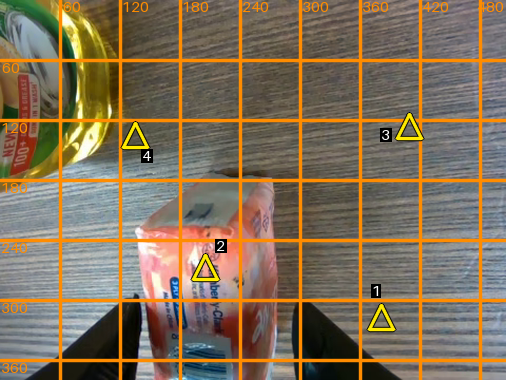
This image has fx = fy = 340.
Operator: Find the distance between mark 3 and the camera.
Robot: 11.0 centimetres
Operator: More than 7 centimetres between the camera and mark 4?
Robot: Yes
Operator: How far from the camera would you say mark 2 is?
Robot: 7.2 centimetres
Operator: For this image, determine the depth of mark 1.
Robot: 12.9 centimetres
